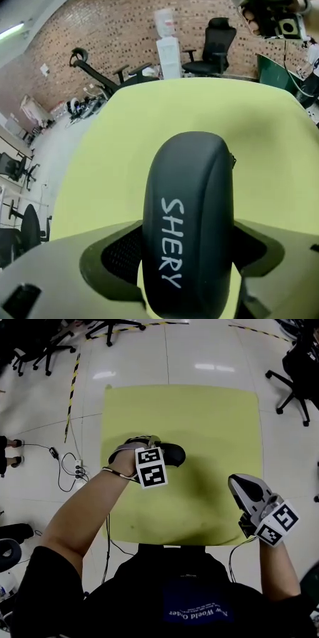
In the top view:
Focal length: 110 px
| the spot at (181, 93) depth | 10.3 in |
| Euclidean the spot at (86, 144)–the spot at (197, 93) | 12.5 in |
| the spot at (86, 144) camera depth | 10.7 in |
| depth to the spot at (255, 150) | 5.4 in |
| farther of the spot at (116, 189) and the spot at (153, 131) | The spot at (153, 131) |
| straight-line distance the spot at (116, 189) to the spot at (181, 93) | 10.7 in |
